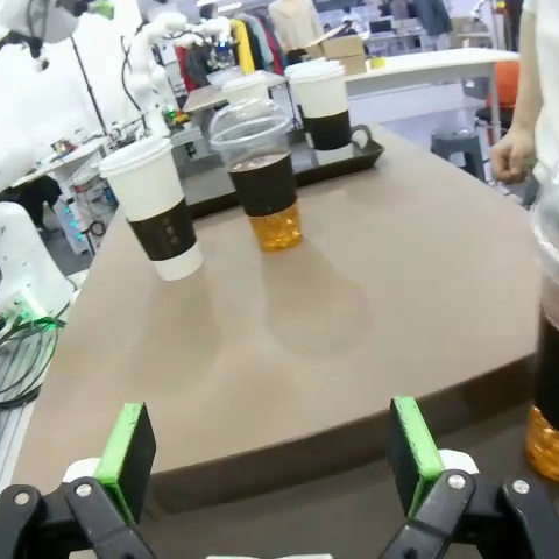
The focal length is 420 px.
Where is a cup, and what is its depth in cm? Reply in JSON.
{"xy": [140, 174], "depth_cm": 42.8}
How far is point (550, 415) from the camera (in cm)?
17.2
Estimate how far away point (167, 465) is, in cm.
28.6
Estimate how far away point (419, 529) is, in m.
0.074
